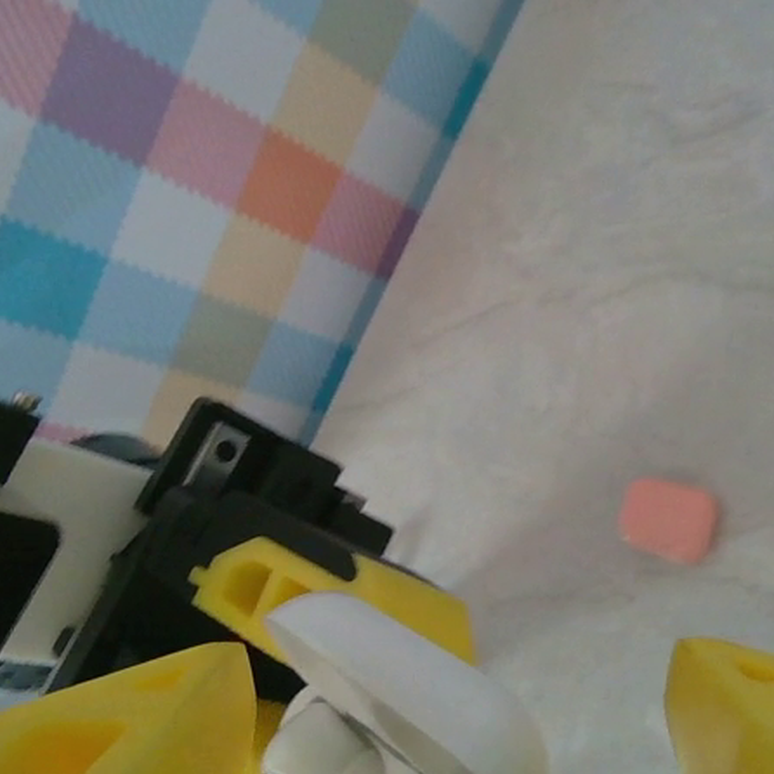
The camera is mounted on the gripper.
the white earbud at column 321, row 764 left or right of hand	left
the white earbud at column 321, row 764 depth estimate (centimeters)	10.8
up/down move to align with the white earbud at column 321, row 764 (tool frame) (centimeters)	2.5 down
